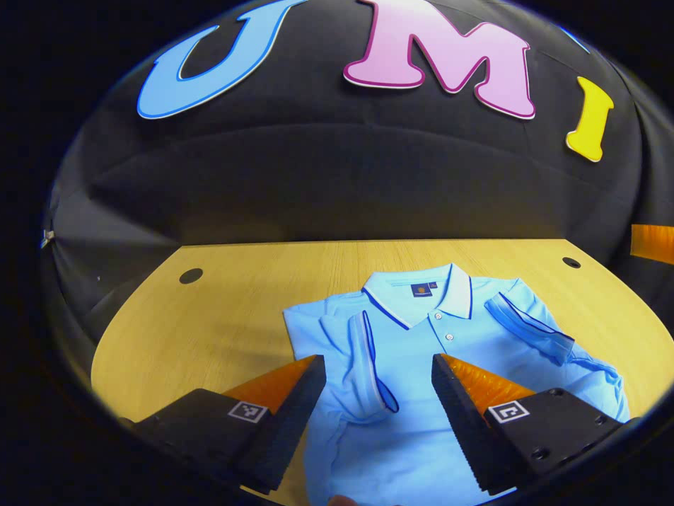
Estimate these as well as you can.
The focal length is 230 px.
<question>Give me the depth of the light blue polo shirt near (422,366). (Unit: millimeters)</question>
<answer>around 196 millimeters</answer>
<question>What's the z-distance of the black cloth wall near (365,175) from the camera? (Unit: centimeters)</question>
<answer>around 34.8 centimeters</answer>
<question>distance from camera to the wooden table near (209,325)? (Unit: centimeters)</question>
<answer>around 27.2 centimeters</answer>
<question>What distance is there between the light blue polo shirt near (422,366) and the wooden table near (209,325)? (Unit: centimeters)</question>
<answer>around 27.9 centimeters</answer>
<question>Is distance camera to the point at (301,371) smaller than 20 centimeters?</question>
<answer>yes</answer>
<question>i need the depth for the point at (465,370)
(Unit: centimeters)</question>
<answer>around 9.8 centimeters</answer>
